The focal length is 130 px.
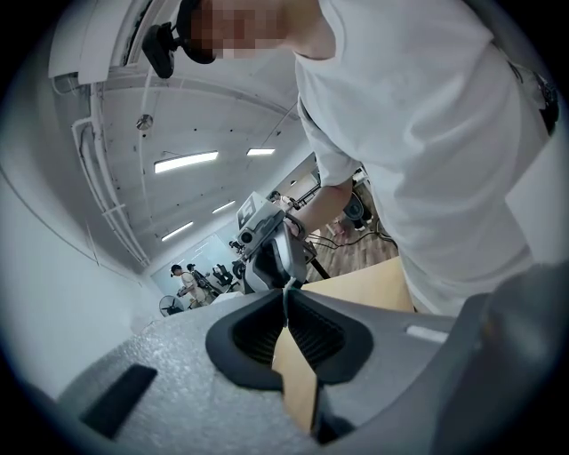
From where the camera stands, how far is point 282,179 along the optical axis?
19.353 feet

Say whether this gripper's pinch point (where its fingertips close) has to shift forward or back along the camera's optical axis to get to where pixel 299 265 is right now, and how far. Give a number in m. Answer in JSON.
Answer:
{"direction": "forward", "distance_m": 0.034}

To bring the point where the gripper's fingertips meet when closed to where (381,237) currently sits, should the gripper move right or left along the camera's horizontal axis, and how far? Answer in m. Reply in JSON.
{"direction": "right", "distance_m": 1.525}

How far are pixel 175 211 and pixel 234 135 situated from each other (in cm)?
361.1

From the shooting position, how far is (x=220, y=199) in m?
5.833

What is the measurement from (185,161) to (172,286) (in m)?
4.435

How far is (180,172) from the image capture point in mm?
3020

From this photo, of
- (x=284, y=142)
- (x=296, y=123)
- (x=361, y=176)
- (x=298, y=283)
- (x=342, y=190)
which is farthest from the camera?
(x=284, y=142)

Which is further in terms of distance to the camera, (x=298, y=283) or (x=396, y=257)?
(x=396, y=257)

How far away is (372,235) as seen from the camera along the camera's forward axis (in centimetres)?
206.4

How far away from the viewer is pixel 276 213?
0.221 m

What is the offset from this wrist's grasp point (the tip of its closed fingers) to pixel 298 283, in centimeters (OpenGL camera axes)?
(0.5, -0.4, -1.6)

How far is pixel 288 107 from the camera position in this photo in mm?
3210

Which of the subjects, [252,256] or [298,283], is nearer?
[298,283]

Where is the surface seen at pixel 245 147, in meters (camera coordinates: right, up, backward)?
(-1.390, 2.730, -4.288)

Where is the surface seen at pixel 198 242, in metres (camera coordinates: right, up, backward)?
(-3.593, -0.734, -5.005)

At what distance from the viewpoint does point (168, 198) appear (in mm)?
3435

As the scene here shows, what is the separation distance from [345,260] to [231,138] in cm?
422.6

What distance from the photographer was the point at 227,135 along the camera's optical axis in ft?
10.258

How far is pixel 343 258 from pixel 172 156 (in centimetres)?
423.3

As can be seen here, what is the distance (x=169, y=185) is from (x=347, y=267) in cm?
472.6

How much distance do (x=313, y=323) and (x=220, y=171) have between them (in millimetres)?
5466

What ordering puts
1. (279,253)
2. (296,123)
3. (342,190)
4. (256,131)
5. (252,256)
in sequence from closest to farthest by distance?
(279,253) → (252,256) → (342,190) → (256,131) → (296,123)

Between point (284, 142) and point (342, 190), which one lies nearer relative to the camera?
point (342, 190)

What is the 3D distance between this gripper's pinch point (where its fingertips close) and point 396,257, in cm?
56.5

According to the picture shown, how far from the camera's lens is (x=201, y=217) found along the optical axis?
5177 mm

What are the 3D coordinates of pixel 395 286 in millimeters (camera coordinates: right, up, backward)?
(373, -211, -354)
